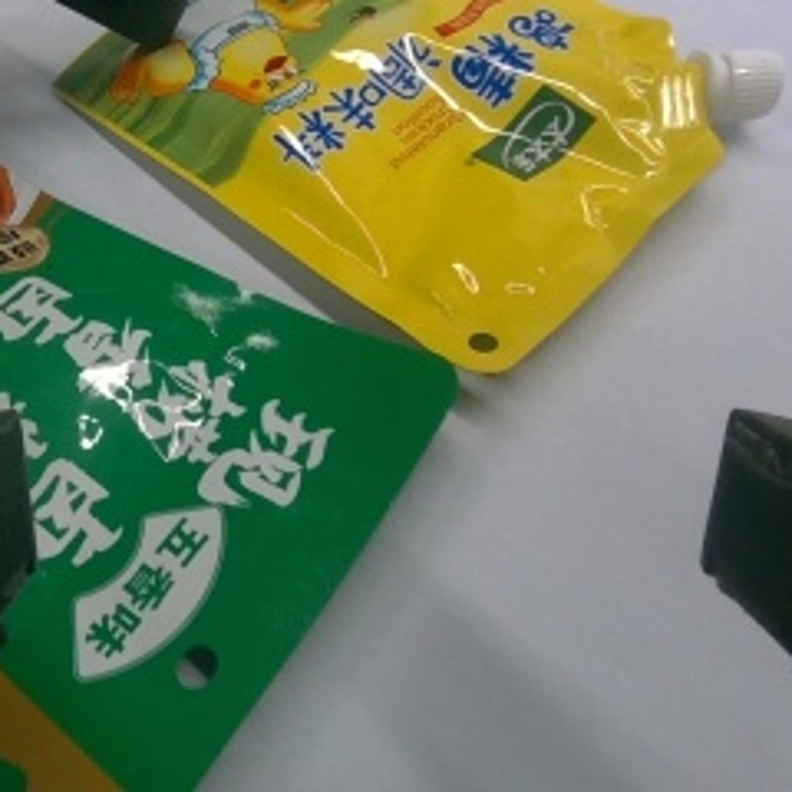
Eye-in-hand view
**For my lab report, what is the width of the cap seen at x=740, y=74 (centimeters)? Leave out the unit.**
2.1

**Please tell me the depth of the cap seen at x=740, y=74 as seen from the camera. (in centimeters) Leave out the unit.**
20.5

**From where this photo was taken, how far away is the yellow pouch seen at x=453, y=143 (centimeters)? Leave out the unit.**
20.8

